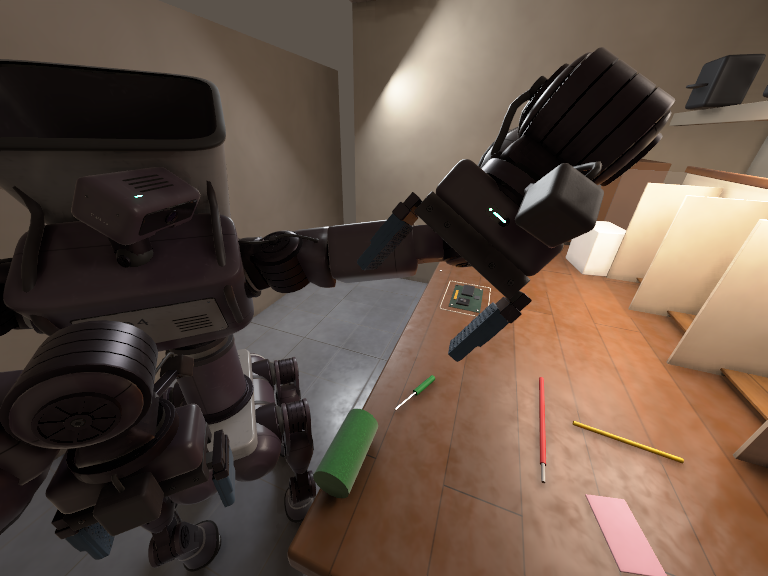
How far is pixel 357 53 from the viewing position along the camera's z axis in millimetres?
2264

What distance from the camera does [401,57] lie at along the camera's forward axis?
2175 mm

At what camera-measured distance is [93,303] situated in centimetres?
43.5

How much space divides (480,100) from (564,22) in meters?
0.59

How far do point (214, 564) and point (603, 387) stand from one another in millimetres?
1393

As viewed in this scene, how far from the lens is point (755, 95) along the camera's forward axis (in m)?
1.66

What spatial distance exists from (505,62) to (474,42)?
0.841ft

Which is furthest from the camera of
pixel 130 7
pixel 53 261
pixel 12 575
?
pixel 130 7

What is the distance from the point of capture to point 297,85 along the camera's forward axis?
2.28 metres

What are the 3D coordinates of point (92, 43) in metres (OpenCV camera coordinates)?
(-1.170, -0.981, 1.155)

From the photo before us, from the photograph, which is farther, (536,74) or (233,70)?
(536,74)

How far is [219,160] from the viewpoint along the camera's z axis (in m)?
0.51

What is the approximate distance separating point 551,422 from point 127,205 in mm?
897

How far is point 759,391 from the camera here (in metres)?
0.75

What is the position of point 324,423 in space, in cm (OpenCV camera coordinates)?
(-31.0, 70.6, 149.9)

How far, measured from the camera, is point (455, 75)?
2.11 meters

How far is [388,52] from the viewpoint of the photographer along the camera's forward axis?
2.19m

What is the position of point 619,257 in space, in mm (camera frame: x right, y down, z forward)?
(1102, -143, 1346)

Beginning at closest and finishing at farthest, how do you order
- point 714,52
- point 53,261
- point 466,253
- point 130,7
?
1. point 466,253
2. point 53,261
3. point 130,7
4. point 714,52

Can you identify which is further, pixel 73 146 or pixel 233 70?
pixel 233 70

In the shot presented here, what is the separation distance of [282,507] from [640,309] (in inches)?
64.11

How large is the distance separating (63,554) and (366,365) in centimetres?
140.3

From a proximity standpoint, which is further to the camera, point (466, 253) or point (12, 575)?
point (12, 575)
